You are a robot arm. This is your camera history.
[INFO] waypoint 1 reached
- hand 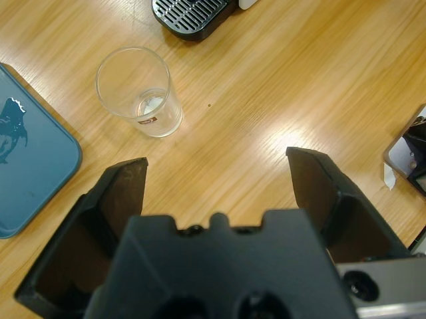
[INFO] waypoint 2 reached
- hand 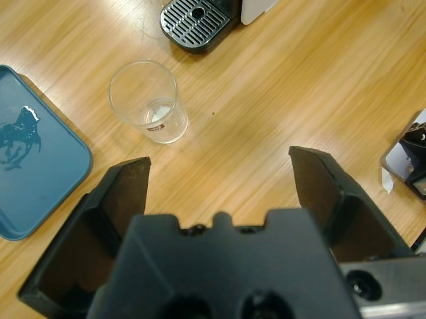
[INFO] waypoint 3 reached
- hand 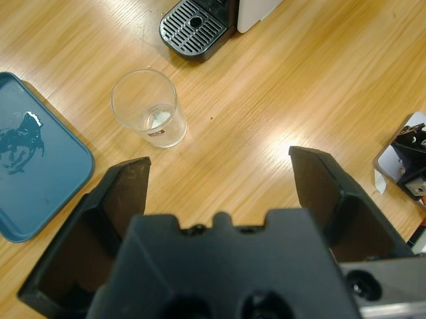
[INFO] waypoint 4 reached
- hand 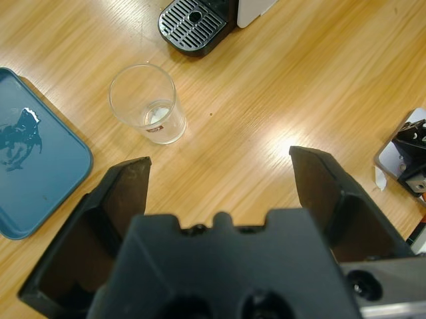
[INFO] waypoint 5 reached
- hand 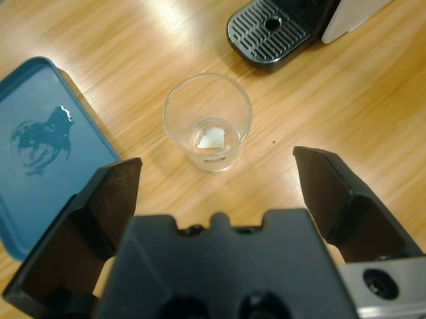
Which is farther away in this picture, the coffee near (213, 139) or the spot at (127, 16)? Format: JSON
{"result": "spot at (127, 16)"}
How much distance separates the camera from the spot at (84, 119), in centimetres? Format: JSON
{"result_cm": 25.1}
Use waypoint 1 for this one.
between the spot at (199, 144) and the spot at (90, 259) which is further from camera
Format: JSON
{"result": "spot at (199, 144)"}
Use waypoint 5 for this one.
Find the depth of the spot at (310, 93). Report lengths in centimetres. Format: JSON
{"result_cm": 23.6}
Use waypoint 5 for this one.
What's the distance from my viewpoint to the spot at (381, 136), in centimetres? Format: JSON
{"result_cm": 22.0}
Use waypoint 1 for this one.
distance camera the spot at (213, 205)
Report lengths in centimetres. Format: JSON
{"result_cm": 25.6}
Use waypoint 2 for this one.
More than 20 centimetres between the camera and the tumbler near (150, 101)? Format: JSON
{"result": true}
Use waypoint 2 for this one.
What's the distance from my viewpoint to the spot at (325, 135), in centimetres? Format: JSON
{"result_cm": 27.4}
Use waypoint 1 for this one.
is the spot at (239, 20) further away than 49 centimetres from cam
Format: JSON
{"result": false}
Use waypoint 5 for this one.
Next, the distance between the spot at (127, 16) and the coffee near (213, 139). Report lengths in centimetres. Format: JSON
{"result_cm": 22.2}
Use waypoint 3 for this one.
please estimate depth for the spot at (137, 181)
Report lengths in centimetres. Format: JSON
{"result_cm": 10.6}
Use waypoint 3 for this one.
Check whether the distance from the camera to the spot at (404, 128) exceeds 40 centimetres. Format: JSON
{"result": false}
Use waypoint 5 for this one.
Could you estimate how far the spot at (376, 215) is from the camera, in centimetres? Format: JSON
{"result_cm": 6.8}
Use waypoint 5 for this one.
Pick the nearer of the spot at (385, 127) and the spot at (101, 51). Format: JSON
{"result": "spot at (385, 127)"}
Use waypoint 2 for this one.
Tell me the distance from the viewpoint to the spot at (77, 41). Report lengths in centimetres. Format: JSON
{"result_cm": 29.5}
